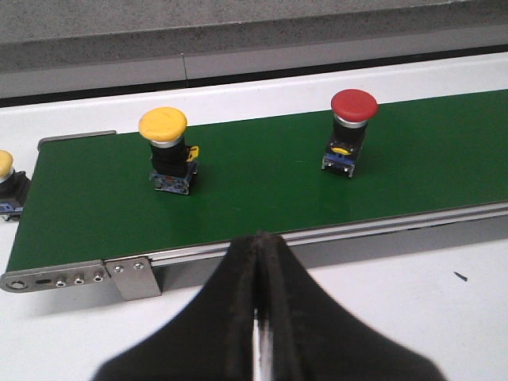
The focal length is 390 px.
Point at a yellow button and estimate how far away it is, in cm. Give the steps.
Position in the image: (163, 123)
Opposite edges: (139, 124), (186, 124)
Size in the image = 186 - 139 = 47 px
Physical size: about 3.7 cm
Distance = focal length * physical size / size in the image = 390 * 3.7 / 47 = 30.7 cm
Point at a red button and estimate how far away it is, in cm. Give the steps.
Position in the image: (353, 105)
Opposite edges: (331, 105), (377, 105)
Size in the image = 377 - 331 = 46 px
Physical size: about 3.6 cm
Distance = focal length * physical size / size in the image = 390 * 3.6 / 46 = 30.5 cm
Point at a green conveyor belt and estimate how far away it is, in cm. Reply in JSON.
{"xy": [434, 152], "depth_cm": 38.4}
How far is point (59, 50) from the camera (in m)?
0.499
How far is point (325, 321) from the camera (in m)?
0.071
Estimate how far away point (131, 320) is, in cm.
34.8
